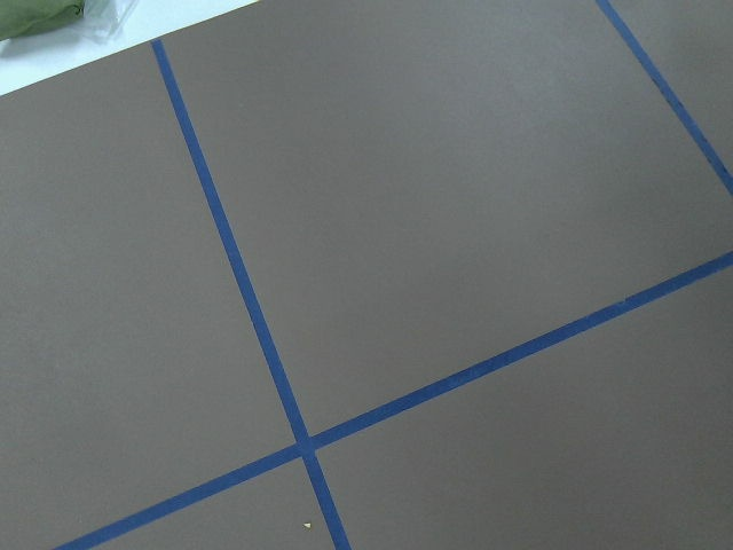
Pixel (653,345) sits 40 cm from the camera.
Depth-wise, pixel (171,250) exceeds pixel (545,487) by 6 cm.
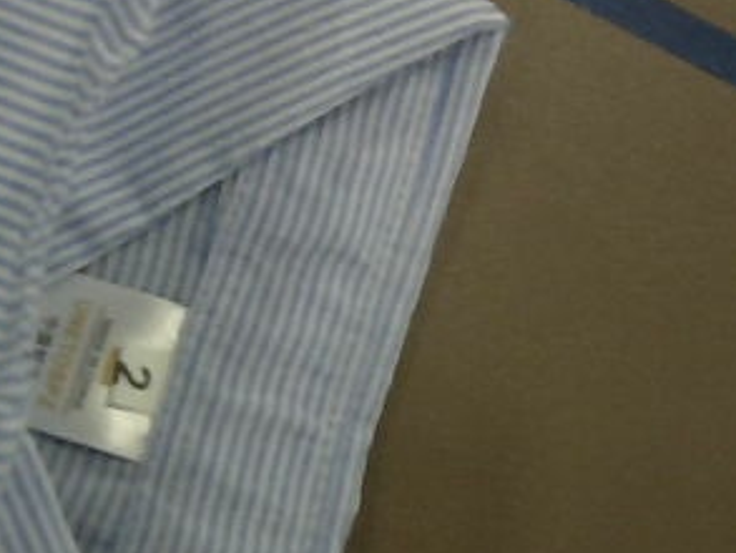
Pixel (488,536) sits 20 cm from the camera.
Depth-wise, pixel (656,506) exceeds pixel (239,544) by 4 cm.
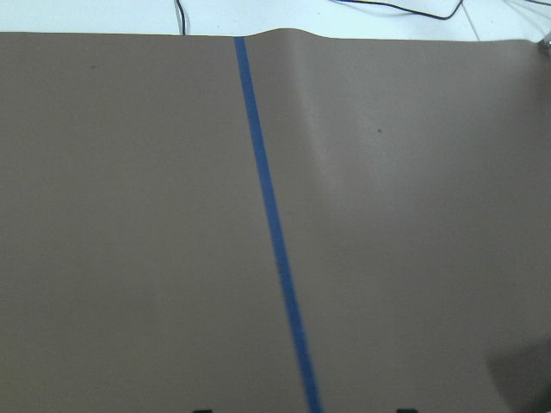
Pixel (246,104) sits 37 cm from the camera.
Depth-wise, pixel (404,146) exceeds pixel (239,345) by 10 cm.
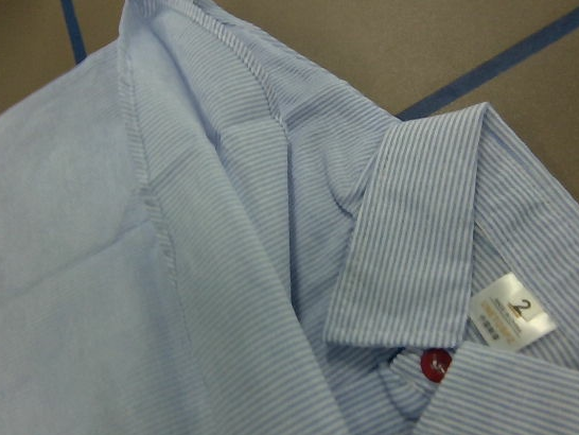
Pixel (232,369) sits 20 cm from the camera.
Depth-wise, pixel (244,186) exceeds pixel (525,231) by 4 cm.
